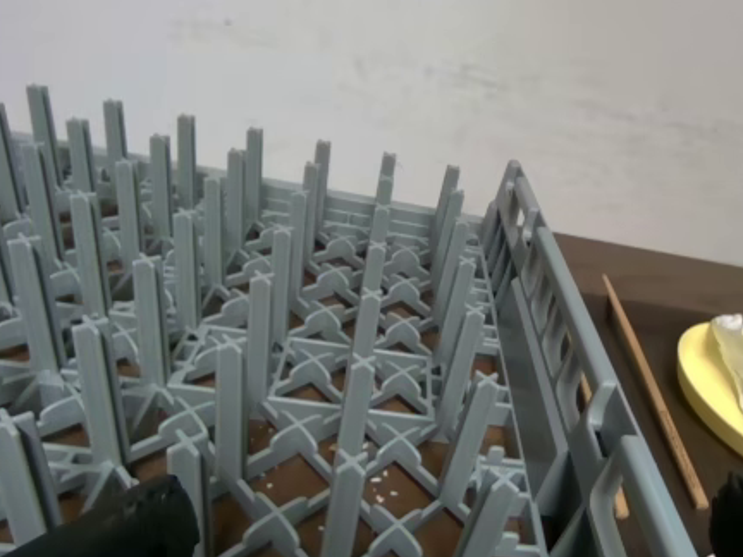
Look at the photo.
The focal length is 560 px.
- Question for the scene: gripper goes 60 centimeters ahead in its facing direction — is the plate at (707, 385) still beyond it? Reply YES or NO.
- NO
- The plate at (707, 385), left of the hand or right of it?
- right
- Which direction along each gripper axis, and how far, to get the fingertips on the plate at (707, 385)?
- 20.1 centimeters to the right; 17.0 centimeters down; 28.8 centimeters forward
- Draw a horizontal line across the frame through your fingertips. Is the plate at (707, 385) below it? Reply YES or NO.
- NO
